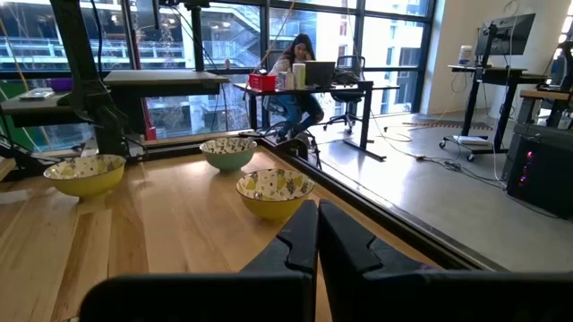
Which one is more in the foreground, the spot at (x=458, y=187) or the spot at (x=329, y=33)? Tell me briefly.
The spot at (x=458, y=187) is nearer.
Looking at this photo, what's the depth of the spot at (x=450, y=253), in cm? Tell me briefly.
The spot at (x=450, y=253) sits about 36 centimetres away.
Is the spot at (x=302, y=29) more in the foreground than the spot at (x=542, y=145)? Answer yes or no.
No.
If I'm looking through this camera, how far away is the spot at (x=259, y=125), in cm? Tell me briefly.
Estimated at 346 centimetres.
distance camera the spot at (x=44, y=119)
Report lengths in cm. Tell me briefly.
Close to 95 centimetres.
